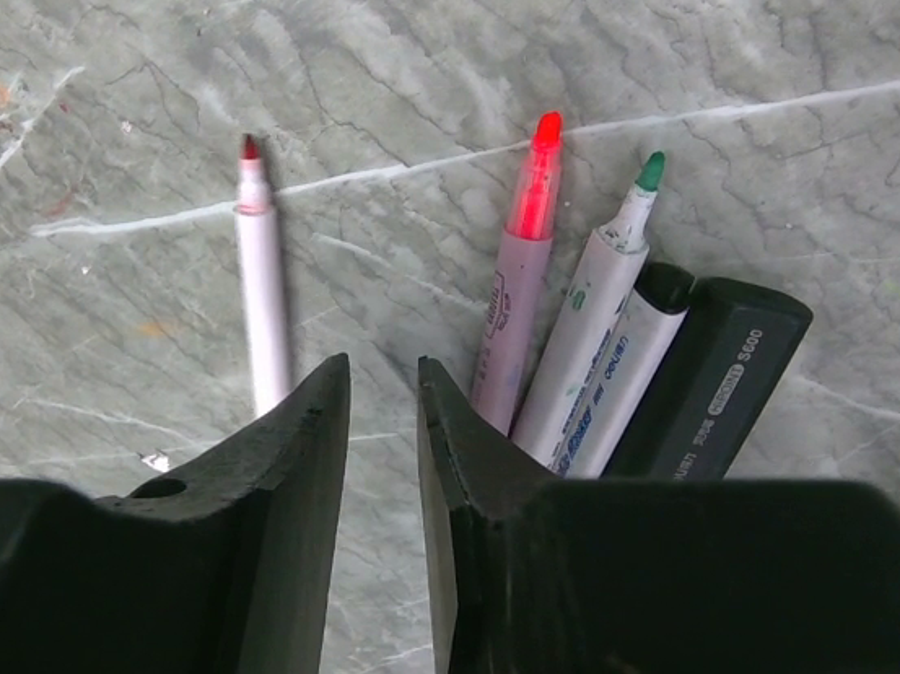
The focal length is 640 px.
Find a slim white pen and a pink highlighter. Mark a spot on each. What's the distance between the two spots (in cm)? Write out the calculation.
Slim white pen: pixel (254, 210), depth ~ 15.2 cm
Pink highlighter: pixel (526, 243), depth ~ 13.5 cm
Offset in the image plane ~ 6.2 cm
Depth offset = 15.2 - 13.5 = 1.7 cm
Straight-line distance = sqrt(offset in the image plane**2 + depth offset**2) = sqrt(6.2**2 + 1.7**2) = 6.4 cm
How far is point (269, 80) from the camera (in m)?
0.137
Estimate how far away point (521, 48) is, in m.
0.126
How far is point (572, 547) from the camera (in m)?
0.034
